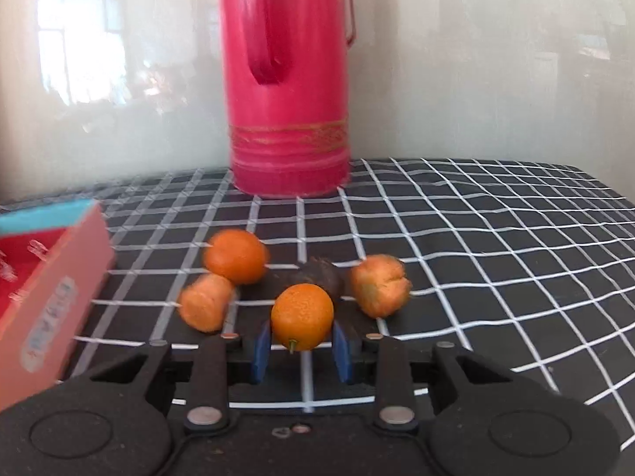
- For my lab report, what is the width of the orange at 235,255?
A: 26 mm
B: 42 mm
- B: 42 mm
- Tell me the distance between the orange at 235,255 and the box at 58,308.
A: 61 mm
B: 30 mm
C: 124 mm
- C: 124 mm
- How far away from the viewer does the orange at 235,255 sit?
A: 203 mm
B: 761 mm
C: 393 mm
D: 105 mm
- A: 203 mm
